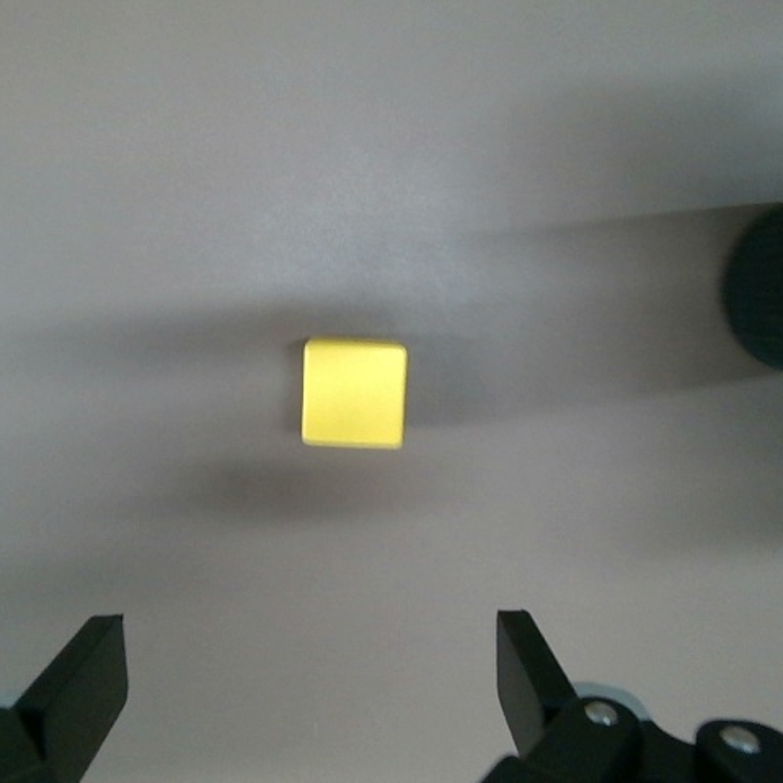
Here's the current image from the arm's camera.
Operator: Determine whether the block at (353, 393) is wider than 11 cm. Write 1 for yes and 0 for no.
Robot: 0
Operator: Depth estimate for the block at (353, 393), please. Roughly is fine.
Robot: Approximately 12 in.
